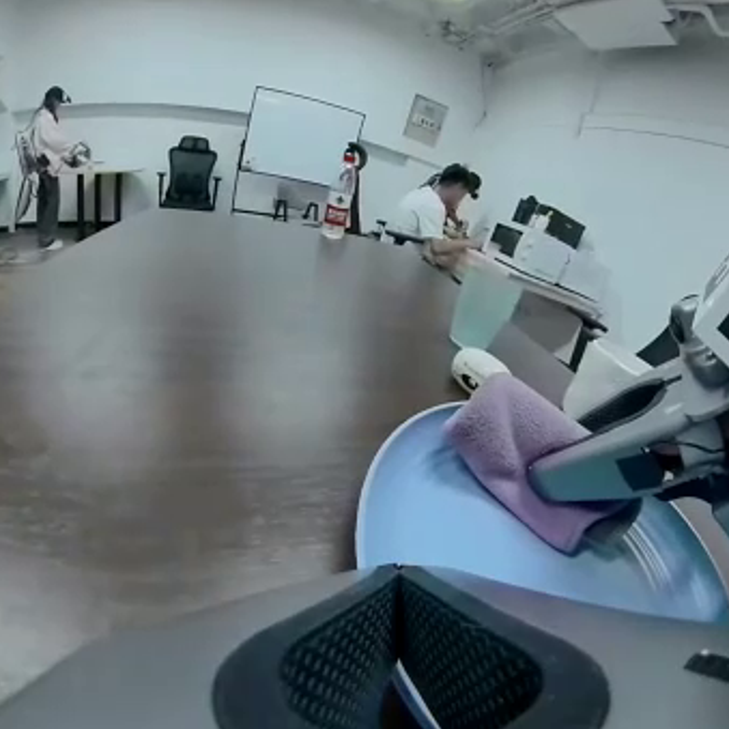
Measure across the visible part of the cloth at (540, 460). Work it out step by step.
Physical size ≈ 6.9 cm
Opposite edges: (501, 505), (576, 421)
Apparent size = √((576 − 501)² + (505 − 421)²) = 113 px
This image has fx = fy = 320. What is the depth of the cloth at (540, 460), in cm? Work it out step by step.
Depth = focal length × physical size ÷ apparent size = 320 × 6.9 ÷ 113 = 19.5 cm
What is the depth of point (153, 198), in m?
2.723
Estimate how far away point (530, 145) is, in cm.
273.6
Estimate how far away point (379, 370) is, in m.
0.311
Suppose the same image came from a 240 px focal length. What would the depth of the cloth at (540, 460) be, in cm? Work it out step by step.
Depth = focal length × physical size ÷ apparent size = 240 × 6.9 ÷ 113 = 14.7 cm
